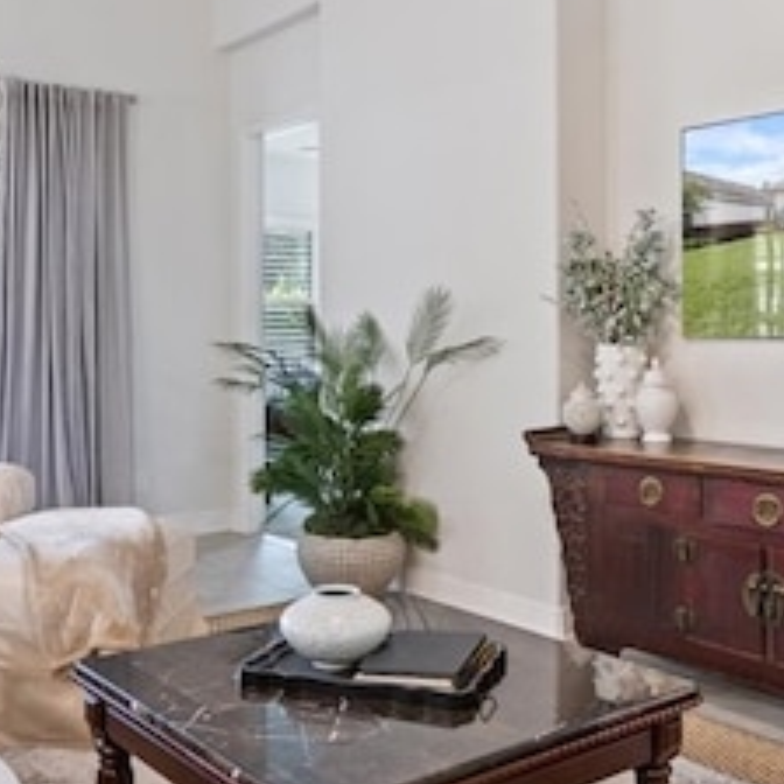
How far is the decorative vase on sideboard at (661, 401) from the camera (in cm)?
365.6
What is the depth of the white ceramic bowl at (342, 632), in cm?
204.5
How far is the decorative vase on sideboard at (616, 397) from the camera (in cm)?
376.4
